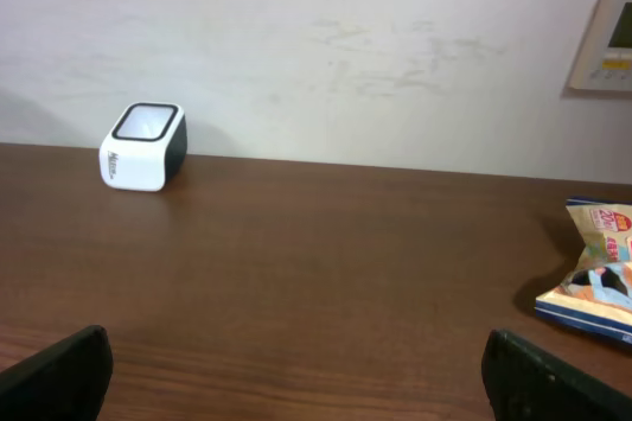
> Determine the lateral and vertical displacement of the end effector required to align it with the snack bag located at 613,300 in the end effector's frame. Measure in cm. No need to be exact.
Right: 27 cm, then down: 13 cm.
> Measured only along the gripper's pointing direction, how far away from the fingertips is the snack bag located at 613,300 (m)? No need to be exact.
About 0.19 m.
